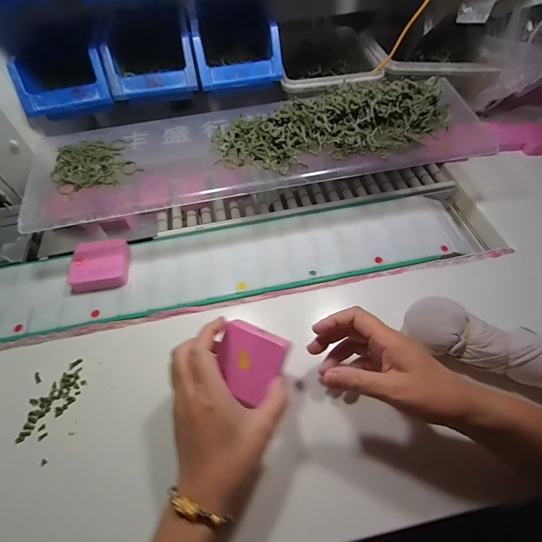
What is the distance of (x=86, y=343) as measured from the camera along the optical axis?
0.38m

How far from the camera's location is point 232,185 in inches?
15.41

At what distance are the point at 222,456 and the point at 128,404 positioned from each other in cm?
16.2

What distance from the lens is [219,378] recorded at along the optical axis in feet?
0.87

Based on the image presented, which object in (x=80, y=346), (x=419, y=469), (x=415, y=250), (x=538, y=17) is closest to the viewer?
(x=419, y=469)

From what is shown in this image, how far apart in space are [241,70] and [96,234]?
13.05 inches

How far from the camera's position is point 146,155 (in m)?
0.42

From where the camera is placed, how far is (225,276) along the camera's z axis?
16.64 inches

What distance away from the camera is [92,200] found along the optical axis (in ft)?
1.25

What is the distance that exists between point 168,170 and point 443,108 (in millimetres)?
403

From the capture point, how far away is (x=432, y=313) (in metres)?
0.33

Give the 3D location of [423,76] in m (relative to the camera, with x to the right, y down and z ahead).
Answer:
(0.235, -0.301, 0.480)

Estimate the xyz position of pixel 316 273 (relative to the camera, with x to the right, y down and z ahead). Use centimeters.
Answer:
(6.1, 0.4, 41.8)

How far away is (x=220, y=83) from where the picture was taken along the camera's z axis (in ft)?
1.49

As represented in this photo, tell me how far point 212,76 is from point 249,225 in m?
0.22

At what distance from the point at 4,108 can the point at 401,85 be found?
1.759 feet

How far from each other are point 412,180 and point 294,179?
0.815ft

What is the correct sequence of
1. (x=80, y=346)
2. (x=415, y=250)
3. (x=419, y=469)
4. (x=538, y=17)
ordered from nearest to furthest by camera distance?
(x=419, y=469) → (x=80, y=346) → (x=415, y=250) → (x=538, y=17)

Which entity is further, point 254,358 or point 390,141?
point 390,141

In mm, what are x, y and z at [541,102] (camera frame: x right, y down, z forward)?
(552, -342, 634)

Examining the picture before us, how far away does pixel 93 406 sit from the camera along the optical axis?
34.4 centimetres

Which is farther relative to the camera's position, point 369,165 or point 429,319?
point 369,165
